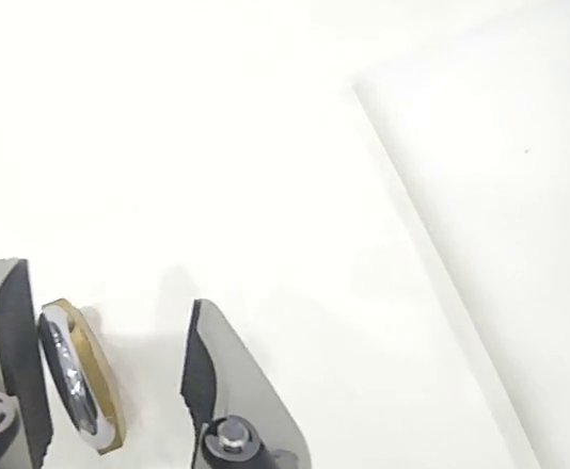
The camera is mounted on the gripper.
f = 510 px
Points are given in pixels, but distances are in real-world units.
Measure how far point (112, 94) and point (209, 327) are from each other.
About 11.0 centimetres
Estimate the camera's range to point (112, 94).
About 18.5 centimetres
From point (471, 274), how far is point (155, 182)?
About 11.0 centimetres
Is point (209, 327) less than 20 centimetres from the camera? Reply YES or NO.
YES
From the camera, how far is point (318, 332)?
About 17.8 centimetres
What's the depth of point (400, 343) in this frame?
About 18.3 centimetres
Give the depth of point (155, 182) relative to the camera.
About 18.0 centimetres
